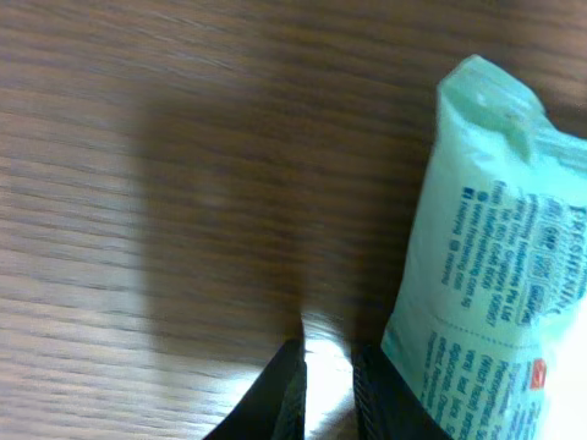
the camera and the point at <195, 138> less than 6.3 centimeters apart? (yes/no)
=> no
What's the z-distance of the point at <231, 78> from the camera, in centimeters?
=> 8.0 centimeters
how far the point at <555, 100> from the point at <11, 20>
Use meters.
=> 0.109 meters
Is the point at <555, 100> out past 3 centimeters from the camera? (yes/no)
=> yes
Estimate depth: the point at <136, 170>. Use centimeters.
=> 8.5 centimeters
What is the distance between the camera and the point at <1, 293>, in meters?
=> 0.092 meters
